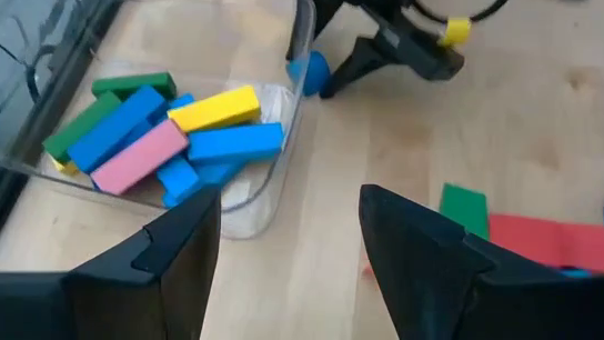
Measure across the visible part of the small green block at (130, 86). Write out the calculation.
Physical size: about 7.8 cm
Opposite edges: (92, 87), (175, 85)
Apparent size = sqrt((175 - 92)^2 + (87 - 85)^2) = 83 px
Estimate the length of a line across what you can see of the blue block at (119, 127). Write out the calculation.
Physical size: about 8.9 cm
Opposite edges: (75, 164), (159, 94)
Apparent size = sqrt((159 - 75)^2 + (164 - 94)^2) = 109 px
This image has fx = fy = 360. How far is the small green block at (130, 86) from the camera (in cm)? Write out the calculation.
Depth = focal length * physical size / apparent size = 360 * 7.8 / 83 = 33.8 cm
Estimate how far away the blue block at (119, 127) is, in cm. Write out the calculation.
Depth = focal length * physical size / apparent size = 360 * 8.9 / 109 = 29.4 cm
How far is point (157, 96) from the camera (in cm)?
31.4
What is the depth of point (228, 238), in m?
0.282
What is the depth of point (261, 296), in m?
0.259
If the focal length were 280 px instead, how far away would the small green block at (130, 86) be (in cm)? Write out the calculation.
Depth = focal length * physical size / apparent size = 280 * 7.8 / 83 = 26.3 cm
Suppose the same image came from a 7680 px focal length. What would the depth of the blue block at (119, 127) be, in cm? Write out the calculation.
Depth = focal length * physical size / apparent size = 7680 * 8.9 / 109 = 627.1 cm
